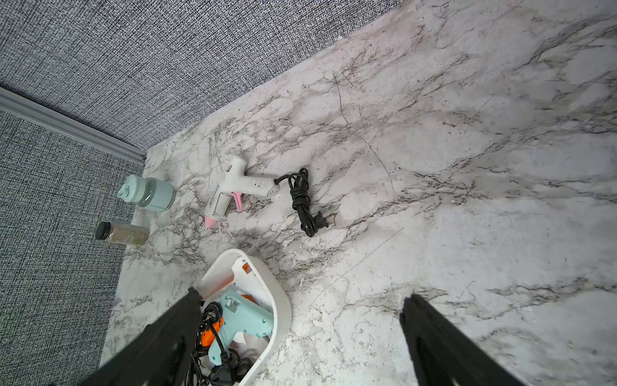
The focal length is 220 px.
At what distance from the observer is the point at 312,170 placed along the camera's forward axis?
0.417 meters

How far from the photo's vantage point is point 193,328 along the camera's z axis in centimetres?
9.3

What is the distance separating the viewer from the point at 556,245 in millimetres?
234

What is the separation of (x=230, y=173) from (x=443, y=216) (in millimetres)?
394

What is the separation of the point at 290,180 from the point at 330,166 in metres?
0.078

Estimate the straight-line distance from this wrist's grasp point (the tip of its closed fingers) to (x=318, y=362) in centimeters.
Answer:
28.3

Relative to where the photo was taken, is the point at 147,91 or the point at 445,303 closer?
the point at 445,303

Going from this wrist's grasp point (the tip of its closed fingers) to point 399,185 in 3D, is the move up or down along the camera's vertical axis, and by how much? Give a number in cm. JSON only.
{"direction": "up", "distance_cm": 5.3}

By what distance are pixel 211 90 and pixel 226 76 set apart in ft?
0.216

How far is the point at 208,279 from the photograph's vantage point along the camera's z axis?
0.387 metres

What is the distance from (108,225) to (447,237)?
716 millimetres

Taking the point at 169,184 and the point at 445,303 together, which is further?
the point at 169,184

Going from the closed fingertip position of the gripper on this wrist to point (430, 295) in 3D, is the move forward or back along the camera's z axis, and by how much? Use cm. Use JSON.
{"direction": "forward", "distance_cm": 17.6}

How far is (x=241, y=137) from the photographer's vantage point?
1.802 feet

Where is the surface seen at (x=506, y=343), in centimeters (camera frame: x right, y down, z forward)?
(21.8, 15.5, 22.9)

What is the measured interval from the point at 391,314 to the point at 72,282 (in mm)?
802

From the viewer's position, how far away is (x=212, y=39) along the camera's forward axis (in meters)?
0.491

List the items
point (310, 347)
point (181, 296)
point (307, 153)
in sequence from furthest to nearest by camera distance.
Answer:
point (181, 296)
point (307, 153)
point (310, 347)

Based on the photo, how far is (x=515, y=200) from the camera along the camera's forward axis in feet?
0.854

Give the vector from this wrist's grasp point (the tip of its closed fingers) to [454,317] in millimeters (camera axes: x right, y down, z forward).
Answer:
(181, 92, 159)

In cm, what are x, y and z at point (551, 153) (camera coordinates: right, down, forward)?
(30.1, -3.7, 25.8)

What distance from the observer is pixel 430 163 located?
319mm

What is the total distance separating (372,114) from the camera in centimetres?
39.0

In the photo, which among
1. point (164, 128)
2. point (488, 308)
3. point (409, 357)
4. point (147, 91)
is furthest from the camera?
point (164, 128)

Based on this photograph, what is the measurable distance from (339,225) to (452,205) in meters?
0.160

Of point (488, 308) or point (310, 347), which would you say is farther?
point (310, 347)

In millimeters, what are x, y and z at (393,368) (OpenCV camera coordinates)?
(116, 209, 267)
